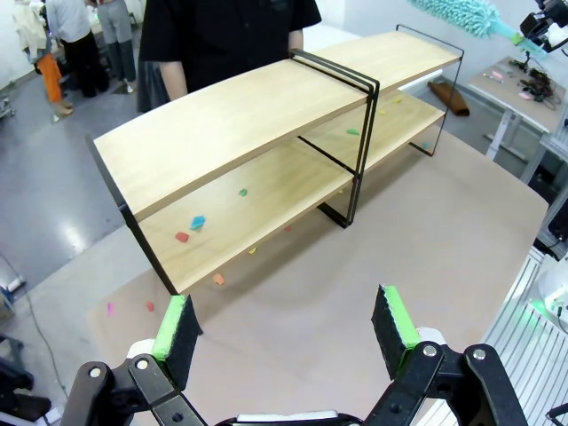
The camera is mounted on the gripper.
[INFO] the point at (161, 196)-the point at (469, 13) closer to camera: The point at (161, 196)
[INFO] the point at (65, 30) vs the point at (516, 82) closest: The point at (516, 82)
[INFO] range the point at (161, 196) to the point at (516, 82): 2.3 m
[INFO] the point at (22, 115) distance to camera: 2.8 m
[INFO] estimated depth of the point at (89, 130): 2.4 m
